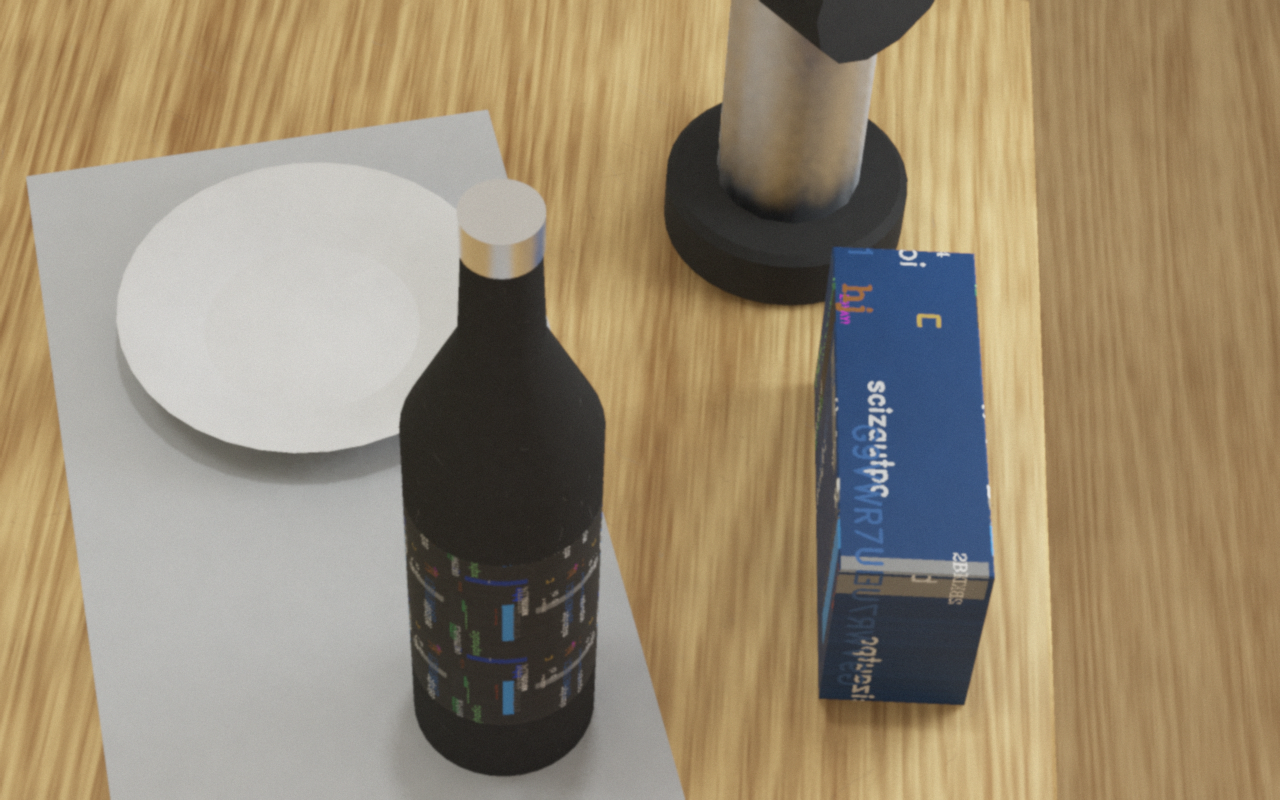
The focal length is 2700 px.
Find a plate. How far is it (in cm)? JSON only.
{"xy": [292, 305], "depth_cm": 126.3}
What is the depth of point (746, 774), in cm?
111.9
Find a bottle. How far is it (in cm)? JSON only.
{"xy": [502, 508], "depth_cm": 96.8}
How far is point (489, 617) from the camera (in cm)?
102.2
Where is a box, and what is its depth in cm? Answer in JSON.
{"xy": [900, 478], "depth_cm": 109.9}
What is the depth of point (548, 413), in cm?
95.7
